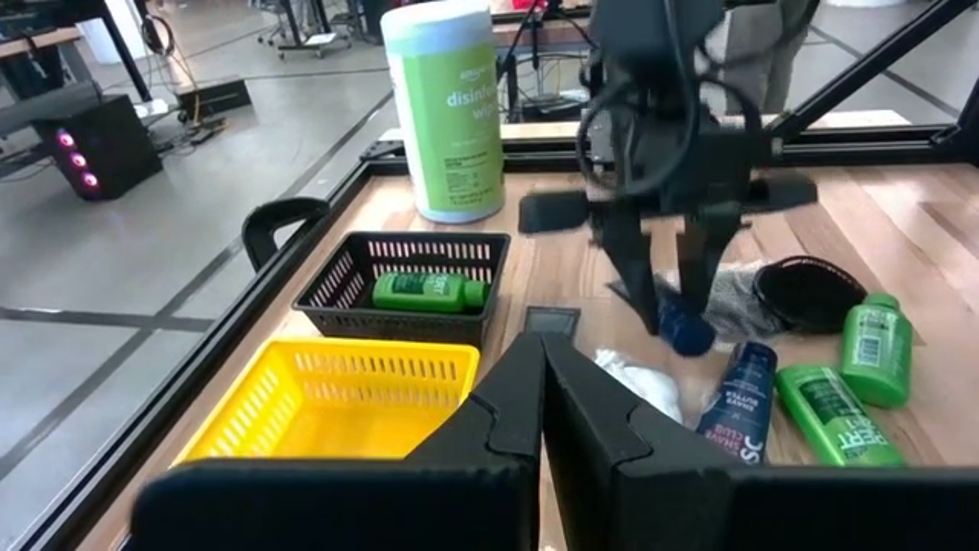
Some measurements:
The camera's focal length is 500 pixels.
[request] If you covered the right half of this photo with your hand, would most of the green bottle at (875, 366) still be visible?
(1) no (2) yes
[reply] 1
[request] Should someone behind the camera, looking the same way, grab the yellow bin at (338, 398) with their left or right hand to avoid reaching across their body?
(1) left (2) right
[reply] 1
